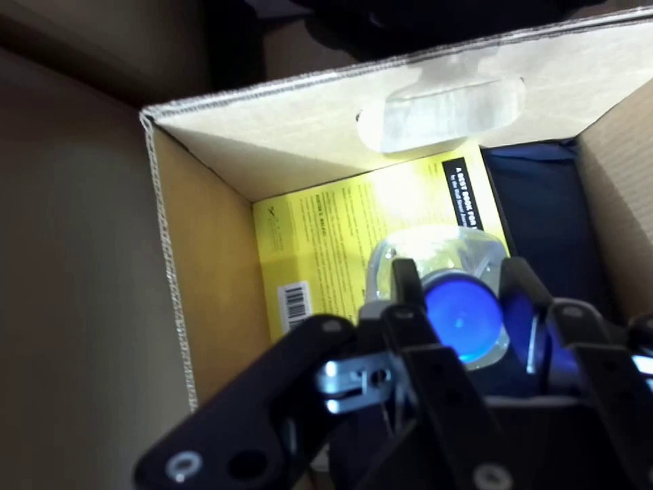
What is the Euclidean distance between the surface at column 524, row 193 and the surface at column 246, row 303?
[A] 171 millimetres
[B] 261 millimetres
B

quick q: the surface at column 78, row 23 under 600 millimetres from the cam?
[A] No
[B] Yes
B

Which has more distance from the camera: the surface at column 246, row 303 or the surface at column 277, row 206?
[A] the surface at column 277, row 206
[B] the surface at column 246, row 303
A

does the surface at column 540, row 148 sit further than 200 millimetres away from the lens
[A] No
[B] Yes
B

Does the camera see the surface at column 599, row 92 from a shorter distance than the surface at column 524, row 193?
[A] No
[B] Yes
B

Compute the depth of the surface at column 160, row 116 in camera coordinates.
[A] 418 millimetres
[B] 256 millimetres
B

